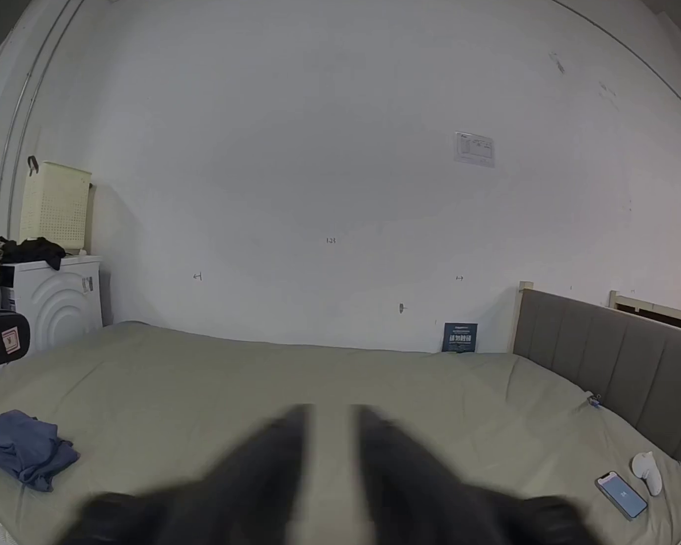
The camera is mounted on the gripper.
bed (x, y): (x=271, y=383)
